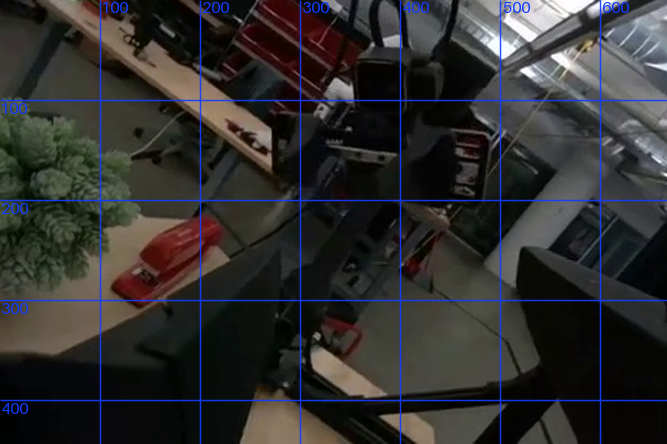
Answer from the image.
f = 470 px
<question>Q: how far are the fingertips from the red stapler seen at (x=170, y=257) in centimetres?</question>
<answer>About 41.9 cm</answer>
